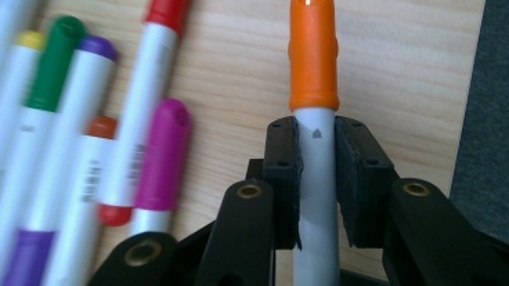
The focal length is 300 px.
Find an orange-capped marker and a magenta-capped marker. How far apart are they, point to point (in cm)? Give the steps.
Orange-capped marker: pixel (311, 42), depth ≈ 9.4 cm
Magenta-capped marker: pixel (165, 154), depth ≈ 12.8 cm
Gap across the image ≈ 7.2 cm
Depth gap = 12.8 - 9.4 = 3.4 cm
Distance = √(gap across the image² + depth gap²) = √(7.2² + 3.4²) = 8.0 cm
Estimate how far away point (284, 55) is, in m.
0.14
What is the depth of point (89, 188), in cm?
12.9
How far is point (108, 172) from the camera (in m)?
0.13
